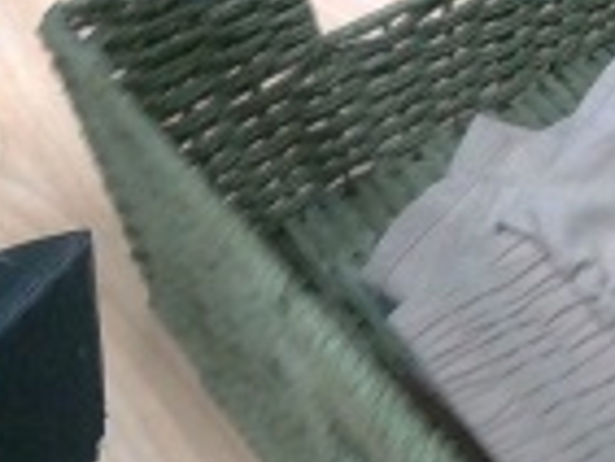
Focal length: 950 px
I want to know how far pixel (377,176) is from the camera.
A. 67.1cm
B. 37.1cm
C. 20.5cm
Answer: B
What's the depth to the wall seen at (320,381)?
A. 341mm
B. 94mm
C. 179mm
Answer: C
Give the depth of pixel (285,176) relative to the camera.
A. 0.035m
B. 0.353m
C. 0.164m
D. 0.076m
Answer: B
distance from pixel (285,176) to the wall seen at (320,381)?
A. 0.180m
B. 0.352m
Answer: A
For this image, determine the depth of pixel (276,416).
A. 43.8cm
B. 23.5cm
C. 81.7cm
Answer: B
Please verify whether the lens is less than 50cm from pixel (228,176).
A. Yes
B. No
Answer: A
